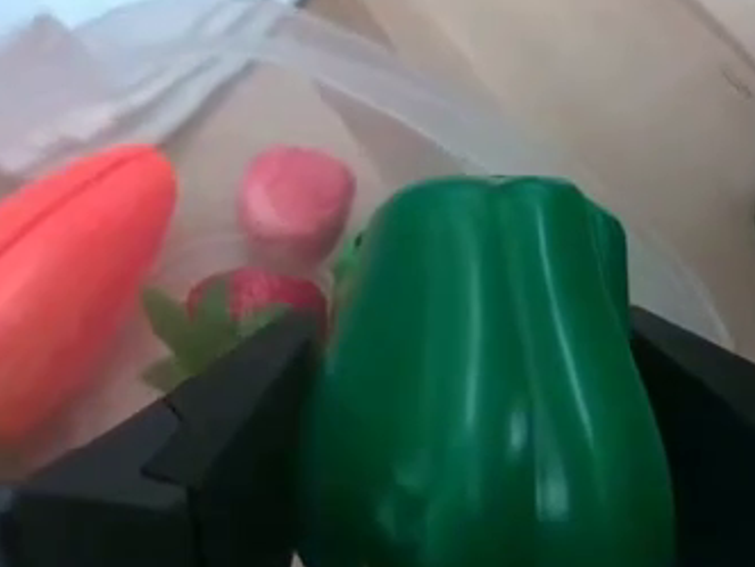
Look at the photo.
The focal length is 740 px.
With equal real widths, which would appear wider in the image: the carrot or the green pepper seen at (x=487, y=397)? -> the green pepper
If a radar at the camera scanned the scene, which of the green pepper seen at (x=487, y=397) or the carrot would give the shorter echo delay? -> the green pepper
To crop this photo so the carrot stays in but the green pepper seen at (x=487, y=397) is cut off, which side should I trim from, right or left? -> right
Looking from the camera, on which side of the green pepper seen at (x=487, y=397) would you fail to find the carrot, left or right? -> right
